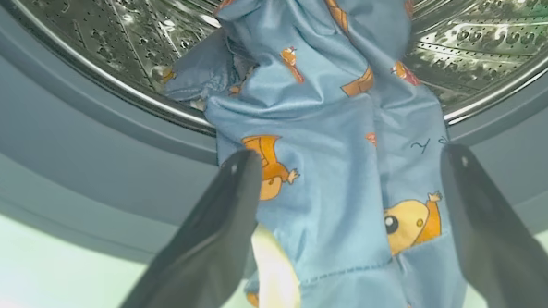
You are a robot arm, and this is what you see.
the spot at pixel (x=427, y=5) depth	438 mm.
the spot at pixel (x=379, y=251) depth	183 mm.
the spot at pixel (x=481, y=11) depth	400 mm.
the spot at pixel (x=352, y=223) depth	186 mm.
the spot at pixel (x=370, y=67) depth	234 mm.
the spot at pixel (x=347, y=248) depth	183 mm.
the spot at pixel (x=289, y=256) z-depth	184 mm.
